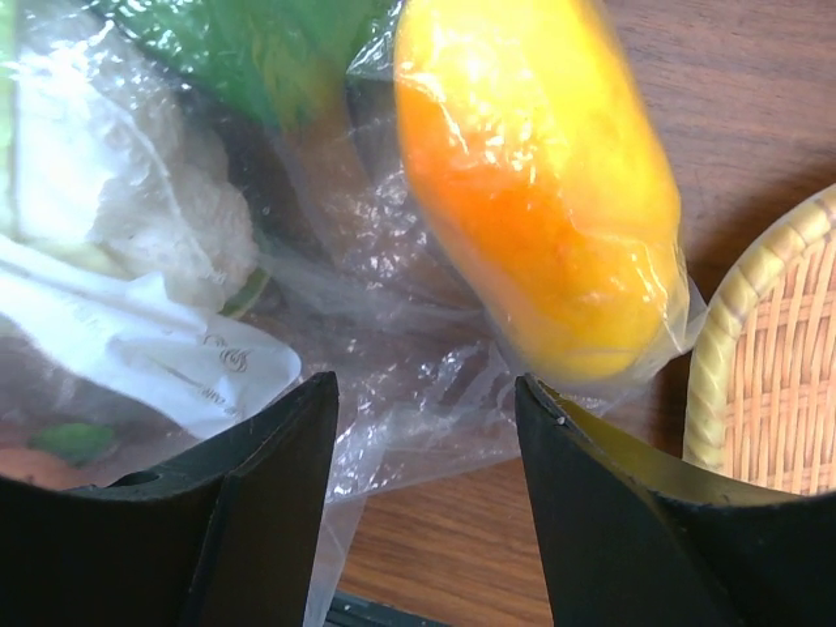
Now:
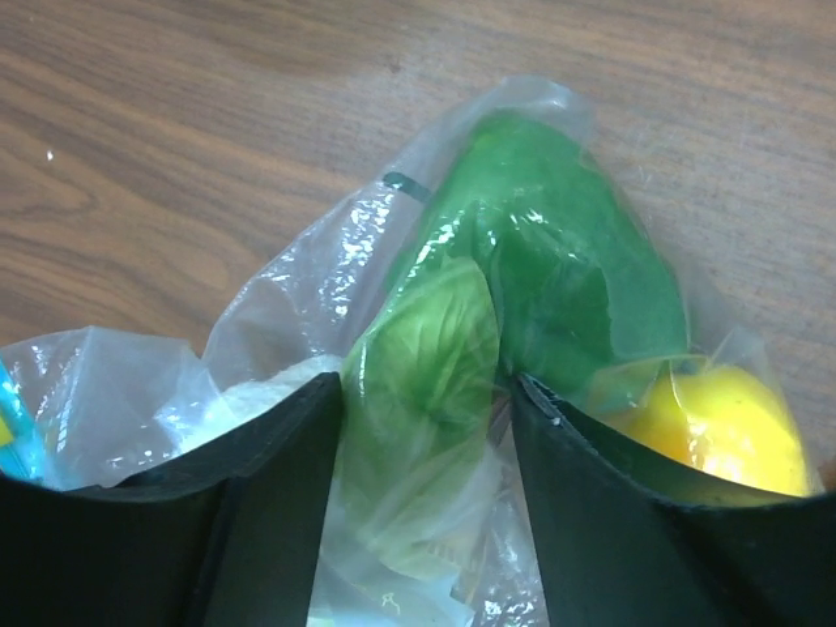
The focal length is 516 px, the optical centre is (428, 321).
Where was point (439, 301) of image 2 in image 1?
out of view
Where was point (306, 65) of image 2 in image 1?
out of view
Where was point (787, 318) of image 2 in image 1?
[654, 38]
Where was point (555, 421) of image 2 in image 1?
on the gripper
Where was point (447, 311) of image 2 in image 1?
out of view
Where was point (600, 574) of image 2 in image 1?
on the gripper
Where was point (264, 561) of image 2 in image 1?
on the gripper
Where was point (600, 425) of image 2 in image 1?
on the gripper
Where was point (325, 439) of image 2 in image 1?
on the gripper
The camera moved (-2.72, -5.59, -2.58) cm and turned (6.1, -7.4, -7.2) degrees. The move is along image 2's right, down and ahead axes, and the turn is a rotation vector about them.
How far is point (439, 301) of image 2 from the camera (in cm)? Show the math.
Match in image 1: out of view, so can't triangulate
Depth ~ 13.3 cm
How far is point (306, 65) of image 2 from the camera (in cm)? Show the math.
Match in image 1: out of view, so can't triangulate
Depth ~ 20.1 cm
